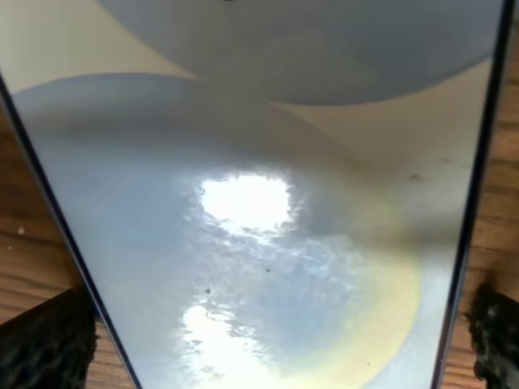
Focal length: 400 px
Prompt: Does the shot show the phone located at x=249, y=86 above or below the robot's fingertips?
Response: above

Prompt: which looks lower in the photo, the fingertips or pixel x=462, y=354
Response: pixel x=462, y=354

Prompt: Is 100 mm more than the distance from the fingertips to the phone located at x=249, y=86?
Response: yep

